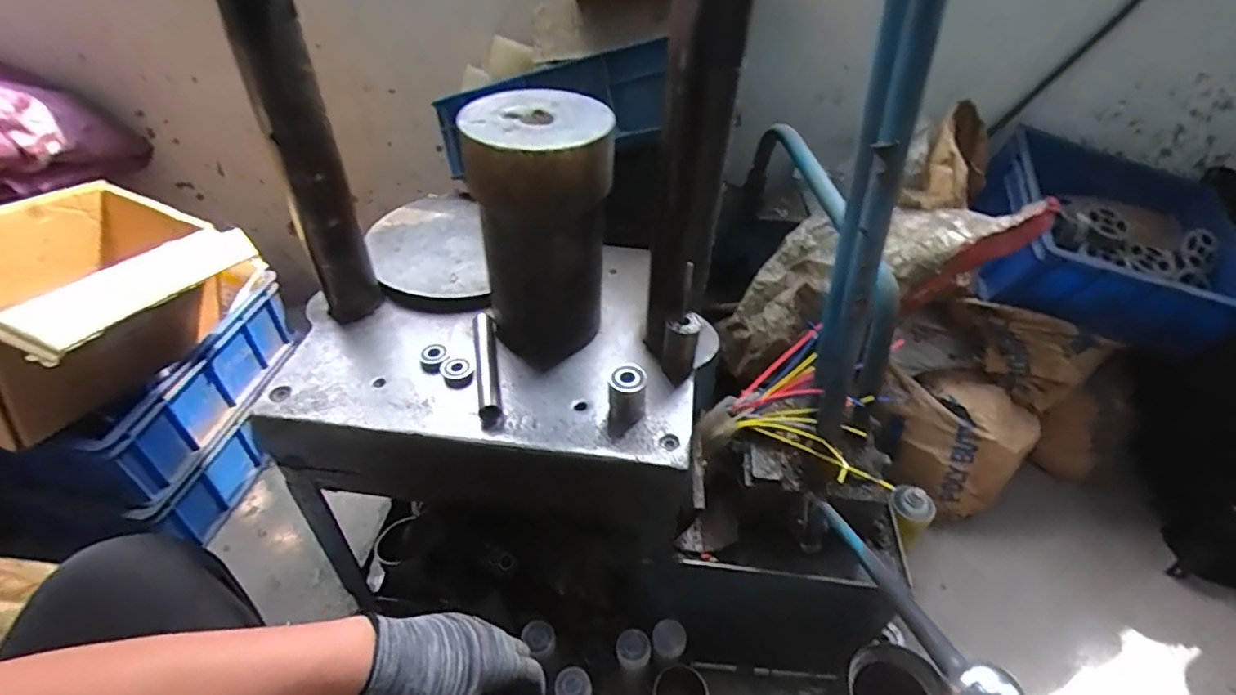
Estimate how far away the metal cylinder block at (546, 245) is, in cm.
64.2
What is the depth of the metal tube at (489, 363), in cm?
65.1
